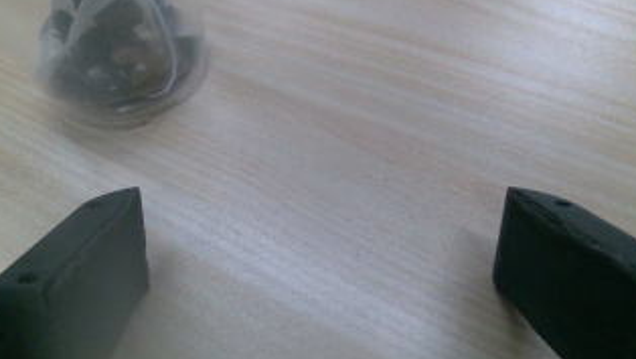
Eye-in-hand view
[request] Say whether pixel x=57, y=337 is located less than 4 inches from the camera that shot this.
[reply] Yes
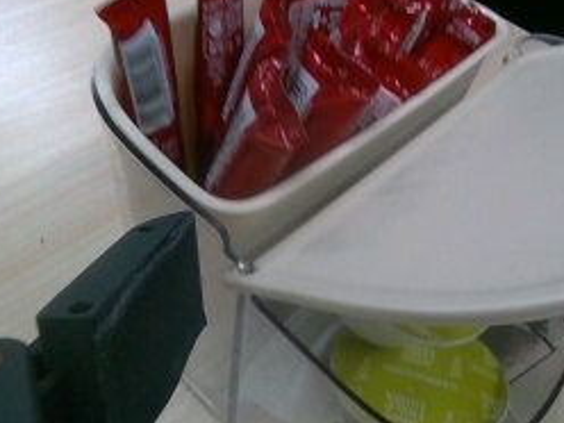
[request] Say whether pixel x=221, y=130 is located less than 20 inches from the camera that shot this.
[reply] Yes
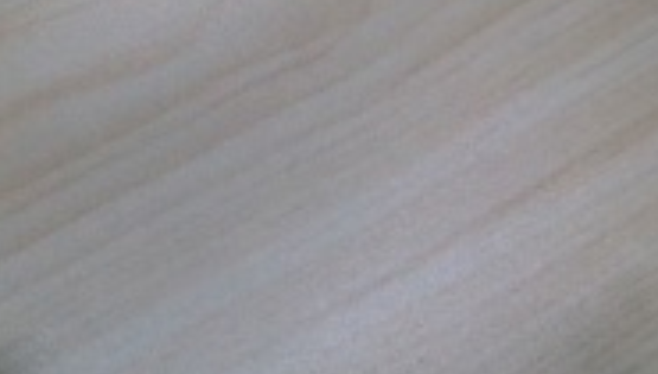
[request] Say whether pixel x=211, y=172 is located less than 9 inches from the camera that shot this.
[reply] Yes
